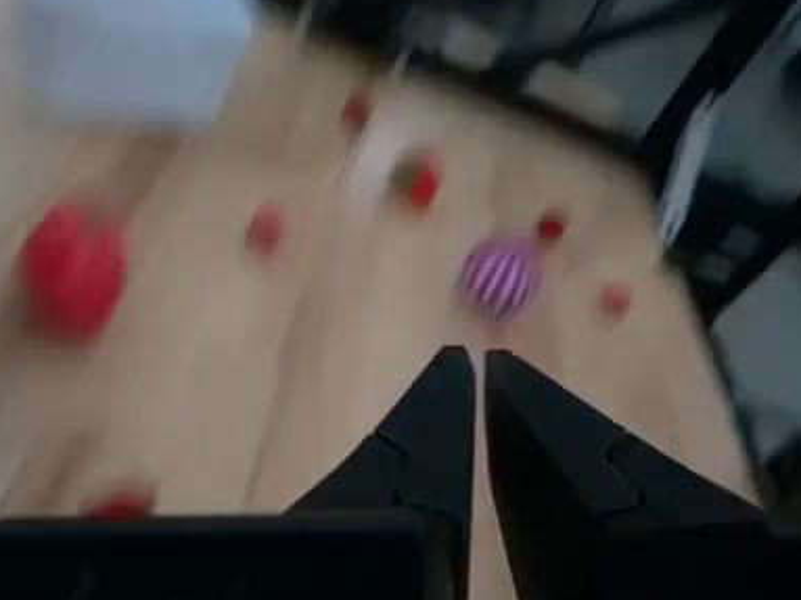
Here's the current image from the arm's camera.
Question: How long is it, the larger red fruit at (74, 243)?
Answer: ~6.6 centimeters

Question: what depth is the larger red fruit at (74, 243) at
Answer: ~31.9 centimeters

